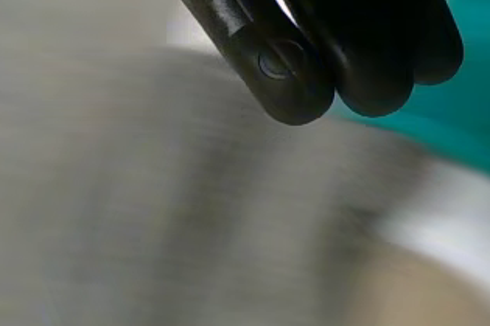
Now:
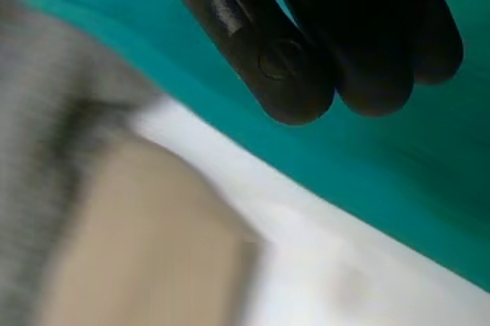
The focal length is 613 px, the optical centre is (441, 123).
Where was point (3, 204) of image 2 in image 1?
[267, 313]
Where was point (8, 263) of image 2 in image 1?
out of view
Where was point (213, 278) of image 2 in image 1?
out of view
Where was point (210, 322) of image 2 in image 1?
out of view
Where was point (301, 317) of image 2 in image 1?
out of view
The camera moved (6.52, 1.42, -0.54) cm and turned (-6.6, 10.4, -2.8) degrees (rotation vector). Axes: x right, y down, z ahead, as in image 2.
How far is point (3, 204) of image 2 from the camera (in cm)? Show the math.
In image 1: (267, 313)
Lens distortion: too large to triangulate
Estimated depth ≈ 27.5 cm
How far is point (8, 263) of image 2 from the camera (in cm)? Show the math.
In image 1: out of view, so can't triangulate
Estimated depth ≈ 26.9 cm
